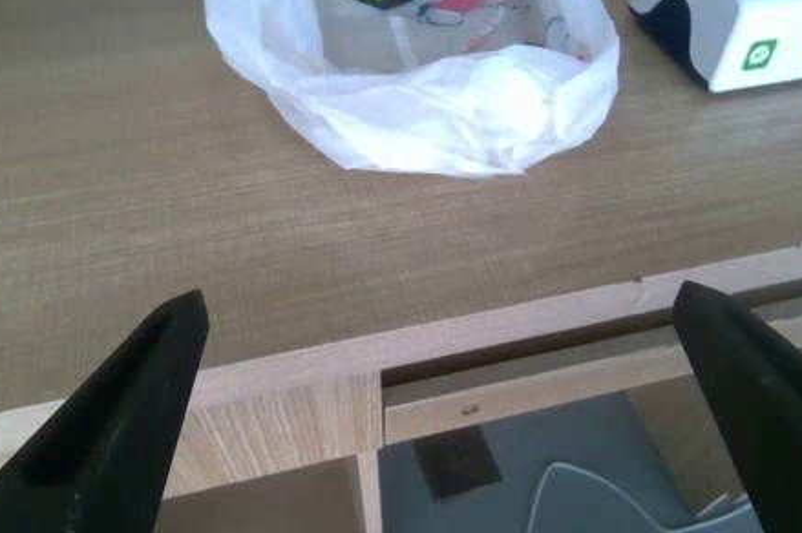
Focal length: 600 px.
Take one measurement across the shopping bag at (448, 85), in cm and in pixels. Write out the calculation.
Real size: about 18.1 cm
Edges: (254, 85), (618, 85)
Size in the image = 618 - 254 = 364 px
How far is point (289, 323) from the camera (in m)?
0.265
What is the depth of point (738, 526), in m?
0.935
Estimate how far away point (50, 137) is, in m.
0.340
